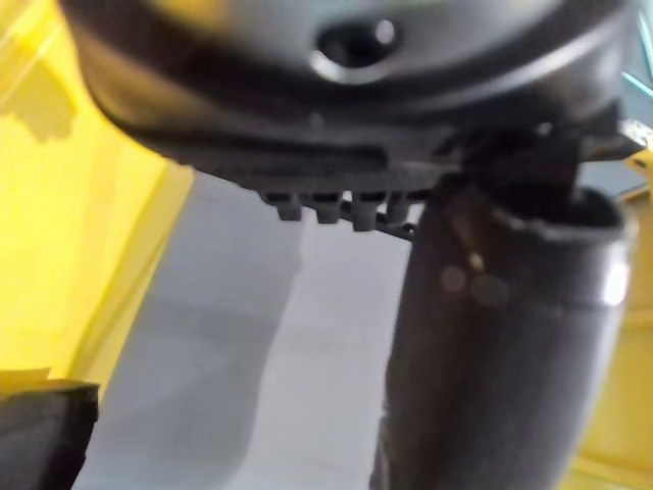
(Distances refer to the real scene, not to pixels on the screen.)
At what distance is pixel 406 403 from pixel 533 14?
2.66 inches

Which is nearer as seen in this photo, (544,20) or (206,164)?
(544,20)

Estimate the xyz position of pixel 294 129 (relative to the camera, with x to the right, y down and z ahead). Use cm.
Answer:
(-0.7, -2.0, 4.6)

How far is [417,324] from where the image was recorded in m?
0.06

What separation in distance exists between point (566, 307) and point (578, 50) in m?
0.03

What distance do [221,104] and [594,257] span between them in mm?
55

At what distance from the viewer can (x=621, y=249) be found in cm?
3.7

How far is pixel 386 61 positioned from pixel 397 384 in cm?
6.0

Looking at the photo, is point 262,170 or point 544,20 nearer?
point 544,20

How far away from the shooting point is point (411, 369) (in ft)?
0.21

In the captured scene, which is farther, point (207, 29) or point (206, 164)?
point (206, 164)

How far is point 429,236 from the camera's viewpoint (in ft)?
0.19

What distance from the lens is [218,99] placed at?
1.71 inches

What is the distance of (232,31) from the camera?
0.121 feet

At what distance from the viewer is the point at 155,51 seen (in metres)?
0.04

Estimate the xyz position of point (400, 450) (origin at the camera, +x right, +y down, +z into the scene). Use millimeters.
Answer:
(13, 41, 67)

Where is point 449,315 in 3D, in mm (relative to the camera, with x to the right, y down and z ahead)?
(19, 9, 53)

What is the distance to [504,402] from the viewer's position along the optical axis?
4.9 cm

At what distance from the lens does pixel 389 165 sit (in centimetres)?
5.5

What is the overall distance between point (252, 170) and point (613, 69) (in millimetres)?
58
